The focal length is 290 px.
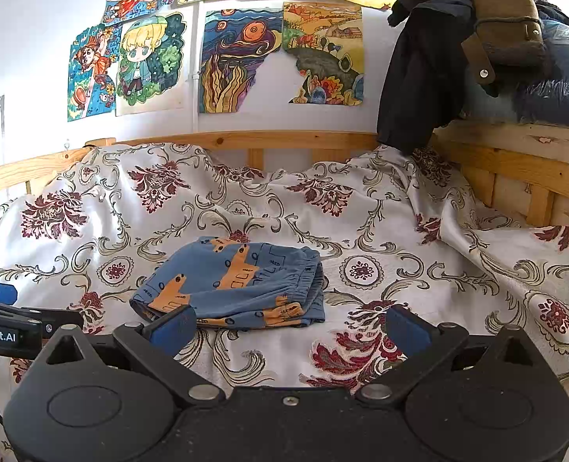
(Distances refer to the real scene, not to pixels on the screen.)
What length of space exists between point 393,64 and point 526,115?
1.320 feet

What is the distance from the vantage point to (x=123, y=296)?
1.217 feet

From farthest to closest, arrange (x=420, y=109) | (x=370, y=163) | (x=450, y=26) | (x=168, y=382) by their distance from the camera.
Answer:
(x=370, y=163)
(x=420, y=109)
(x=450, y=26)
(x=168, y=382)

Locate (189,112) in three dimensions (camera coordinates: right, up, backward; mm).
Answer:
(-309, 385, -868)

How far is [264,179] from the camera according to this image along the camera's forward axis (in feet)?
2.651

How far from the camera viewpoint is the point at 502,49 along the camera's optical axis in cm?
30.9

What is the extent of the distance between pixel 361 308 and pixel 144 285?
0.852 feet

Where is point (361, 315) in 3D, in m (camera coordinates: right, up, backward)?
(0.084, -0.092, -0.305)

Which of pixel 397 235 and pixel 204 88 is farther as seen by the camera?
pixel 204 88

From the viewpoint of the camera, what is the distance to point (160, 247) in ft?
1.678

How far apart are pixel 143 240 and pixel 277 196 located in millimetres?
285

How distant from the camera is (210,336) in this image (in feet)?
0.952

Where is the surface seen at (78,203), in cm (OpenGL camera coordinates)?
(-43.3, 5.9, -50.8)

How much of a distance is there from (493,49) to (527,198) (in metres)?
0.290

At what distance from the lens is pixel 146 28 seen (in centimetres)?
76.5

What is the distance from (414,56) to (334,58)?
359 mm

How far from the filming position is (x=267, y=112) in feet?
2.870

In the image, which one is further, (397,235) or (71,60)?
(71,60)

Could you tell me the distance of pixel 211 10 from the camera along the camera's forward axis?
2.480ft

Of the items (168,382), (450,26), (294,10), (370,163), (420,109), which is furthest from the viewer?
(294,10)

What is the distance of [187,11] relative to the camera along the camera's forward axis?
75.3 centimetres

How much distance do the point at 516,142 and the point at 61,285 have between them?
864mm

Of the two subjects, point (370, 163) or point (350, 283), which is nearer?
point (350, 283)
